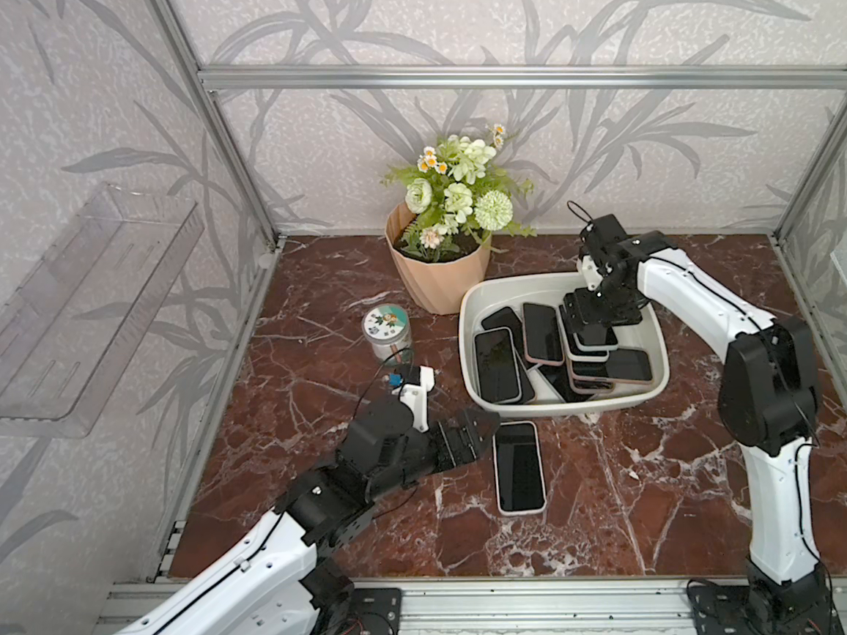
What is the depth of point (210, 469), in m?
0.890
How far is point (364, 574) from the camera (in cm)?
79.1
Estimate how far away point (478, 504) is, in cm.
85.1
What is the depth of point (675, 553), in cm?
80.9
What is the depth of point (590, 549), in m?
0.810
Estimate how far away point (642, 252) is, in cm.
71.4
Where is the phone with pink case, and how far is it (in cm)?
(526, 494), 84.0 cm
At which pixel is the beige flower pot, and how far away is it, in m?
(431, 288), 0.991 m
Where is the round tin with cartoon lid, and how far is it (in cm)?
(387, 327), 96.5 cm
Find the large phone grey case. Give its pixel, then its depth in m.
(497, 379), 0.974 m
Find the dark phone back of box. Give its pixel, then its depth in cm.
(505, 317), 107.5 cm
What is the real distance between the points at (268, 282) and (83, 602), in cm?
61.3
